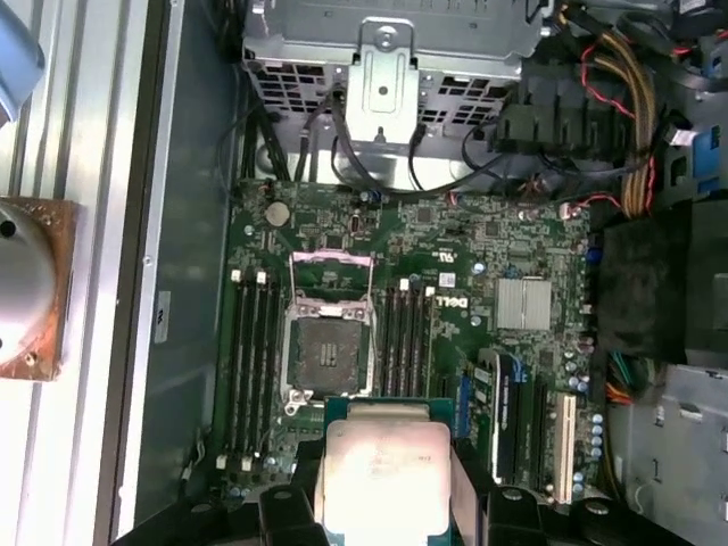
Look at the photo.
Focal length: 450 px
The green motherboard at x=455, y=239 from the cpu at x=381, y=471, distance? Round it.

10 inches

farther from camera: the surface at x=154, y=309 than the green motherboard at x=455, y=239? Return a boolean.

False

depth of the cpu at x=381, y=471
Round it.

6 inches

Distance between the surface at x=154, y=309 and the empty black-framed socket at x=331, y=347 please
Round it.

7 inches

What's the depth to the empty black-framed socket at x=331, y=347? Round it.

15 inches

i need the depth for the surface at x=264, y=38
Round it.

12 inches

